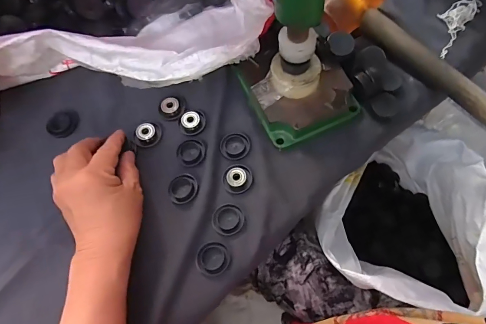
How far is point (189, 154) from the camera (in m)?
0.401
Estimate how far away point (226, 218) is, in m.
0.369
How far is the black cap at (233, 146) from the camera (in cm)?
40.4
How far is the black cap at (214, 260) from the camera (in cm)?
35.6
